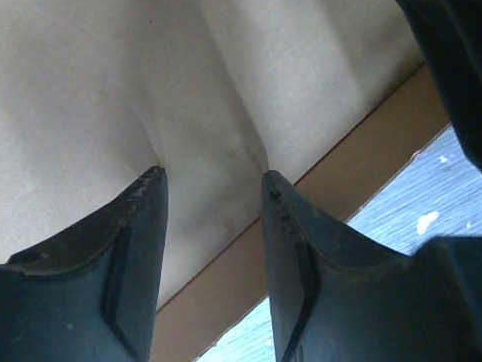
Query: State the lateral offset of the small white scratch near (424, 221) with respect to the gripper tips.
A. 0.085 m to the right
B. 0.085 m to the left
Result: A
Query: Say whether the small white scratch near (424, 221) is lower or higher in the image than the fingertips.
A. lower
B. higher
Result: A
